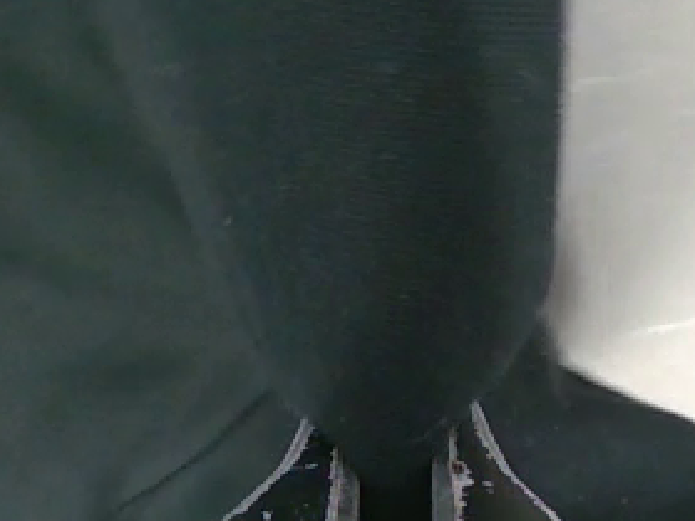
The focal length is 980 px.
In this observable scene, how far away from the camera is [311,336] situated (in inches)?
4.95

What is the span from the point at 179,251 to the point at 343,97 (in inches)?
6.76

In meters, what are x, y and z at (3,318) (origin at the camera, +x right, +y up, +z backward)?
(-0.106, -0.018, -0.312)

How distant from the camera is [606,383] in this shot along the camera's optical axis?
1.018 feet

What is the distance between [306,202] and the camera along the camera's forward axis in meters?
0.129

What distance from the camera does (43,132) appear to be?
288 millimetres

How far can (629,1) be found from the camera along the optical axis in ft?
0.902

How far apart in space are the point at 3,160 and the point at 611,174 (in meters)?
0.181

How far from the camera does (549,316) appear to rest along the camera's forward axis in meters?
0.315

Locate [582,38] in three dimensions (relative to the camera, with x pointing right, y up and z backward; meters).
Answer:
(0.069, 0.065, -0.280)

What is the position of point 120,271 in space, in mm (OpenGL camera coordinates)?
(-68, -3, -300)

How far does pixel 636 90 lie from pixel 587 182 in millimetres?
32

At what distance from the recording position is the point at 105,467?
0.321 meters

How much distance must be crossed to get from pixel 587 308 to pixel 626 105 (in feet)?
0.223

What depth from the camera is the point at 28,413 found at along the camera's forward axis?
0.321m

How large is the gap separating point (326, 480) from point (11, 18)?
0.703ft

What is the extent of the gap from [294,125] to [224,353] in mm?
180

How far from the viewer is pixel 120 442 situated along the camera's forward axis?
31.8 centimetres
